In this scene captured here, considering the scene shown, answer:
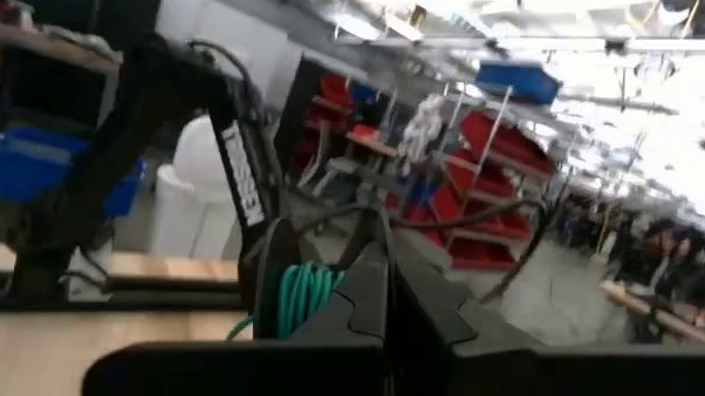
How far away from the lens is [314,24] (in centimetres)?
500.4

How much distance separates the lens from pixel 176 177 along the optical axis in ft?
5.866

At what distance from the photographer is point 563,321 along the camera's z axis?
11.143 feet

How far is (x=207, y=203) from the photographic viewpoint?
6.072 ft

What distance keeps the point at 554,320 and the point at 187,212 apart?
319.7cm

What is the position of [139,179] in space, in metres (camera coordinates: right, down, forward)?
(-1.002, -0.086, 1.772)

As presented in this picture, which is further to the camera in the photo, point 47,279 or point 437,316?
point 47,279

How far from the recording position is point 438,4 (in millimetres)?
4323

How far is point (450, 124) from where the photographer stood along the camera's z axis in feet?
10.759

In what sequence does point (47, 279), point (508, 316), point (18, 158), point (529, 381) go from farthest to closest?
point (508, 316)
point (18, 158)
point (47, 279)
point (529, 381)

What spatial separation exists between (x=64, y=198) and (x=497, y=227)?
320.3 cm

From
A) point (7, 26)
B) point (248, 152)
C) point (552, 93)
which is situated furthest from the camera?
point (552, 93)

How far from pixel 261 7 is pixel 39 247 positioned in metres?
4.910

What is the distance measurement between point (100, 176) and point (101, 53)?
1853 mm

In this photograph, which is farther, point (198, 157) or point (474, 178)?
point (474, 178)

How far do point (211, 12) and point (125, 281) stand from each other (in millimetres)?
4308

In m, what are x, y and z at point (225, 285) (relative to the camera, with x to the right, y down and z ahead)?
(-0.226, 0.155, 0.673)

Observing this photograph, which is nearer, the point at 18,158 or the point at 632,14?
the point at 18,158

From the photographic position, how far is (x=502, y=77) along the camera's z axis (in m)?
2.844

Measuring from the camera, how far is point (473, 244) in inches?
129.69

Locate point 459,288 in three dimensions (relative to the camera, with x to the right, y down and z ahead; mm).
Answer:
(22, 19, 78)

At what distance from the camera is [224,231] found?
1993 millimetres

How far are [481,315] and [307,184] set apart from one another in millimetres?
3672
